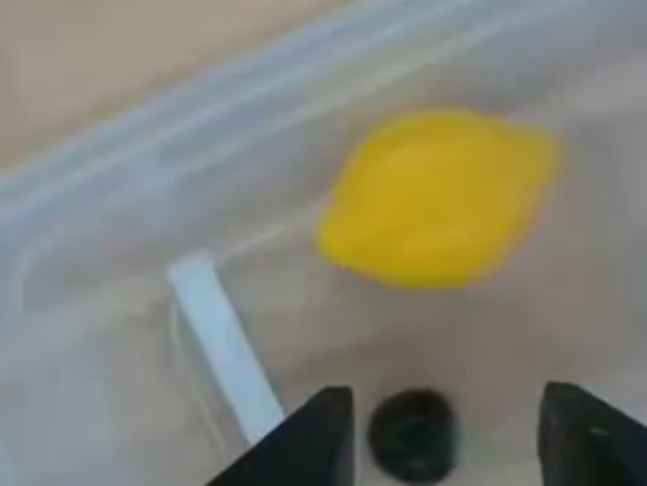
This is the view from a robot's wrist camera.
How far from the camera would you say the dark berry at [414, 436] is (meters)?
The dark berry at [414, 436] sits about 0.216 meters away.

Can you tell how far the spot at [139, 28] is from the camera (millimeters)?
Around 229 millimeters.

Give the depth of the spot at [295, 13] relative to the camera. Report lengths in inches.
Close to 9.0 inches.

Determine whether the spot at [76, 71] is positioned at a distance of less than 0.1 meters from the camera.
no

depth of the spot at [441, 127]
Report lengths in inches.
Roughly 8.2 inches from the viewpoint.

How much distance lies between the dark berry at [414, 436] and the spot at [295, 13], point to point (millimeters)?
Best guess: 120 millimeters.

